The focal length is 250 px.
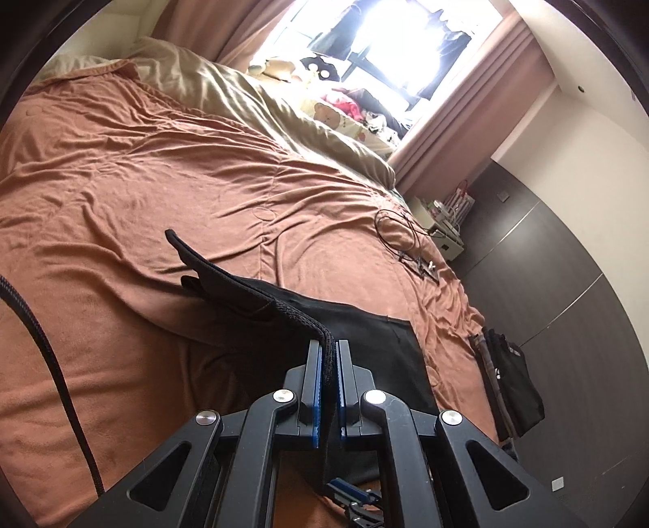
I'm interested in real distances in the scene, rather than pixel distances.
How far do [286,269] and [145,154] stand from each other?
405mm

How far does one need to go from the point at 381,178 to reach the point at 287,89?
27.07 inches

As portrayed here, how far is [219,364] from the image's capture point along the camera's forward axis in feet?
0.76

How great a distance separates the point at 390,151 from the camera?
4.621ft

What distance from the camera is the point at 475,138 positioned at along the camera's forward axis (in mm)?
1270

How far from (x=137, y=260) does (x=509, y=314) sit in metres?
1.65

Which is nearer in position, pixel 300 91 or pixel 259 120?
pixel 259 120

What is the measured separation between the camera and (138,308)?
0.695ft

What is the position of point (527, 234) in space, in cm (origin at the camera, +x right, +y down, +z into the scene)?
(126.1, -28.8, 115.0)

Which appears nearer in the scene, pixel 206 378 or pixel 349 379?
pixel 349 379

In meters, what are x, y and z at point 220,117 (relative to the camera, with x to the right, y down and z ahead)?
(-0.311, -0.486, 0.579)

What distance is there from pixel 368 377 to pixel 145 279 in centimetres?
27.9

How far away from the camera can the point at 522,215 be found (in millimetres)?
1190

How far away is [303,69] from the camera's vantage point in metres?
1.04

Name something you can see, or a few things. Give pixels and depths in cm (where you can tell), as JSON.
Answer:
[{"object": "thin black cable", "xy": [402, 231]}, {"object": "beige duvet", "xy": [259, 106], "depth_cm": 70.8}, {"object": "dark bag", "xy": [506, 381], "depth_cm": 45.5}]

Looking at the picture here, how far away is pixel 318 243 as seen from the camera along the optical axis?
0.50 meters

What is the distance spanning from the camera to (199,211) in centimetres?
37.3

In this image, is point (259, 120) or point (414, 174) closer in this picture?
point (259, 120)
